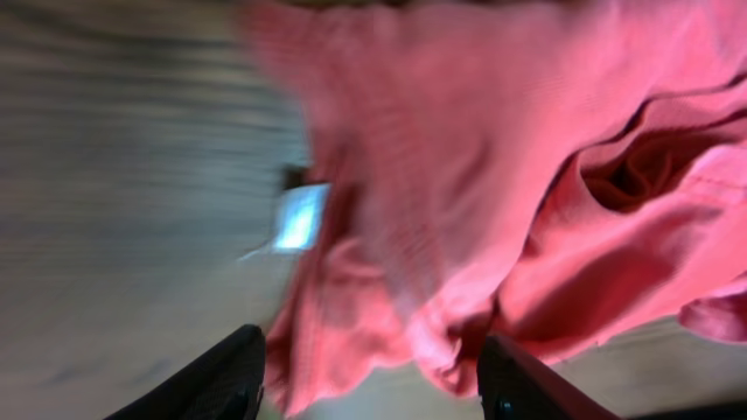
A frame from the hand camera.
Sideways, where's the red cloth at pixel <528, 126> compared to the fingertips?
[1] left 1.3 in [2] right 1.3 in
2
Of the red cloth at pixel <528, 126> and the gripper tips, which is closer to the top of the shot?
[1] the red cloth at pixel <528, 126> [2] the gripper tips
1
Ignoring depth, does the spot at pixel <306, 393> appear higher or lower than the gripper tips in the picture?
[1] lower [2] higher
1
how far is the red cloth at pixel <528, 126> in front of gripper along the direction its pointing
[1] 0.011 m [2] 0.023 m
1
